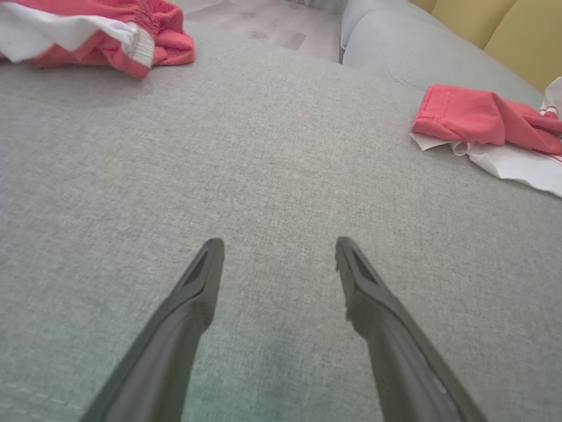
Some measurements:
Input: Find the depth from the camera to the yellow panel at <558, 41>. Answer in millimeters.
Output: In camera coordinates, the yellow panel at <558, 41> has a depth of 934 millimeters.
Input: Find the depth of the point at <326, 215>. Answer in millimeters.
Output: In camera coordinates, the point at <326, 215> has a depth of 169 millimeters.
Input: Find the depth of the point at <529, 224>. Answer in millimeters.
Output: In camera coordinates, the point at <529, 224> has a depth of 203 millimeters.
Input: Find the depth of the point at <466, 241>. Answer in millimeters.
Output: In camera coordinates, the point at <466, 241> has a depth of 179 millimeters.
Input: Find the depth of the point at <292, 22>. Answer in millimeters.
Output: In camera coordinates, the point at <292, 22> has a depth of 2352 millimeters.
